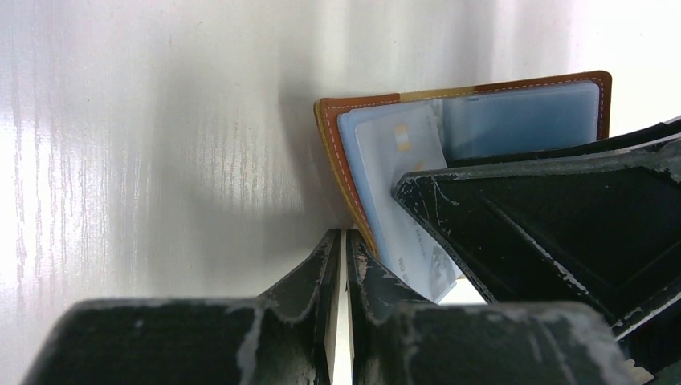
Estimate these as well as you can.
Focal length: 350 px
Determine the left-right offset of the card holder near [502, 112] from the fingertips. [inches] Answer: Right: 2.9 in.
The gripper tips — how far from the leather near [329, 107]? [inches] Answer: ~2.2 in.
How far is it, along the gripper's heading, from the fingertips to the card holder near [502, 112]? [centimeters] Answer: ~4.6 cm.
